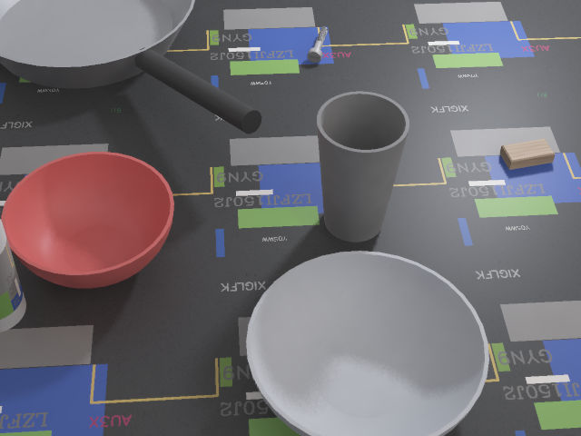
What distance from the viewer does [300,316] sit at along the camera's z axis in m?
0.731

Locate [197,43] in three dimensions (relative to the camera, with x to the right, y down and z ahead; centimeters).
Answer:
(-9.8, -18.4, 99.8)

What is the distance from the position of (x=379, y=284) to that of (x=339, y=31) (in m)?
0.372

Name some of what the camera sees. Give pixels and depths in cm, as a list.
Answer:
- bolt (316, 51): 96.7 cm
- cup (357, 171): 73.6 cm

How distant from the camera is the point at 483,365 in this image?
2.187 feet

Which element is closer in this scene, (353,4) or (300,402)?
(300,402)

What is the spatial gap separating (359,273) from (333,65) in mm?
307

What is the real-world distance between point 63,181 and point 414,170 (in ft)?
1.031

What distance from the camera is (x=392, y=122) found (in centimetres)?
76.8

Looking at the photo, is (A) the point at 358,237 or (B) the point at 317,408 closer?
(B) the point at 317,408

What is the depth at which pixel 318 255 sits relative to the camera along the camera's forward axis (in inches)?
31.40

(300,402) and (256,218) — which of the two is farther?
(256,218)

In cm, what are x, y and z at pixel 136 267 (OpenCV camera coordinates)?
(-11.9, 3.8, 73.4)

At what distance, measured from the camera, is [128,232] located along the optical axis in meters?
0.806

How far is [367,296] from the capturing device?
745 mm

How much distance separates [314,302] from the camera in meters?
0.738

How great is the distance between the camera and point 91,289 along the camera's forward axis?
2.522 feet

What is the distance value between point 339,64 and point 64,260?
36.1 centimetres
